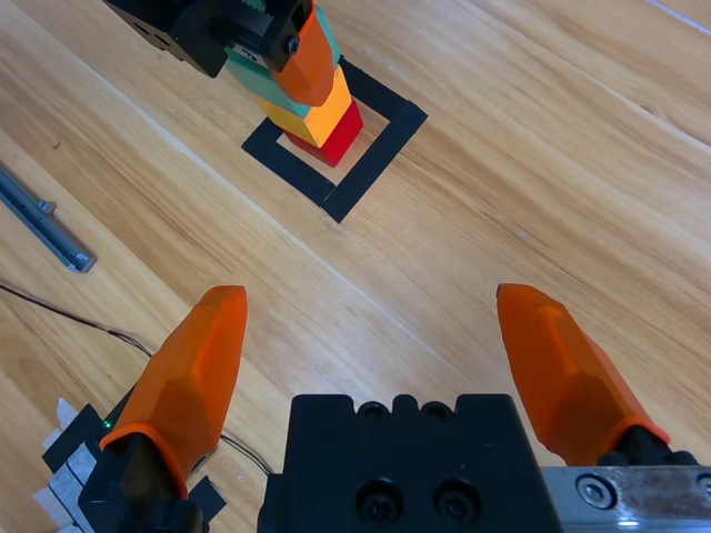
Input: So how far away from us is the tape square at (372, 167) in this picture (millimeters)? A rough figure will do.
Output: 319
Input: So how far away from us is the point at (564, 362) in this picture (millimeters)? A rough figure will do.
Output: 103
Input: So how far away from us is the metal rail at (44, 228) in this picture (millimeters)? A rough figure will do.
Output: 341
